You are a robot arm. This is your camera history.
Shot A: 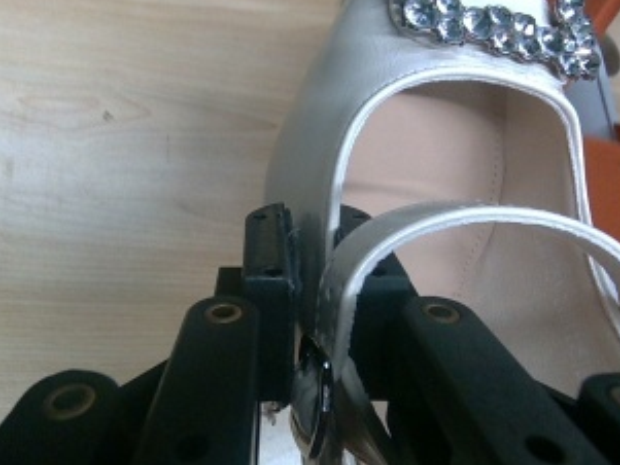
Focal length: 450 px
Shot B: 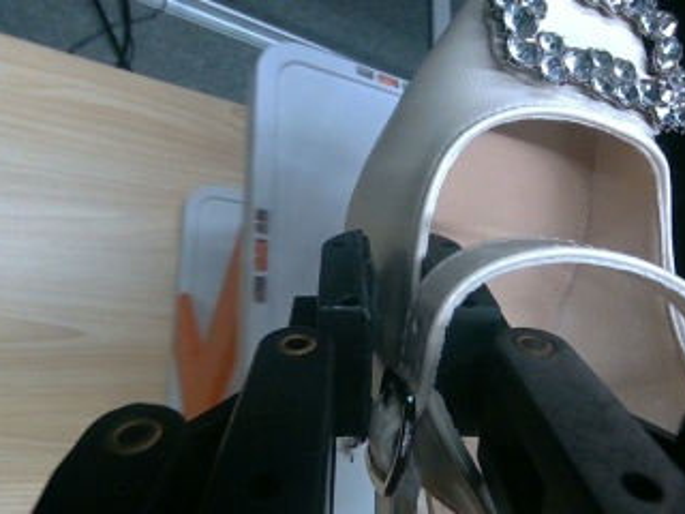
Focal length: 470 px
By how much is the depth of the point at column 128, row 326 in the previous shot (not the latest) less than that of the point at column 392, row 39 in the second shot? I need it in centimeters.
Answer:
121.1
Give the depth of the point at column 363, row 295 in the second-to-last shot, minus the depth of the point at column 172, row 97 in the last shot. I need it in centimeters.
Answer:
-27.5
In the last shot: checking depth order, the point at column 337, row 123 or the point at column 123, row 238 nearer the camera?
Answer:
point at column 337, row 123
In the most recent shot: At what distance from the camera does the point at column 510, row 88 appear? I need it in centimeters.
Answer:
11.2
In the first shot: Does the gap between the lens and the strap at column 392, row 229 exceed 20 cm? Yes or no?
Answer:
No.
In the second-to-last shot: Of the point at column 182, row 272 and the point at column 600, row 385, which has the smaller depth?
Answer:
point at column 600, row 385
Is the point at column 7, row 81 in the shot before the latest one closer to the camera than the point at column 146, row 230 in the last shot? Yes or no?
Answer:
Yes.
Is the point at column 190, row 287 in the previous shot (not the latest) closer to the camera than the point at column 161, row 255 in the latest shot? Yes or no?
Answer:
Yes.
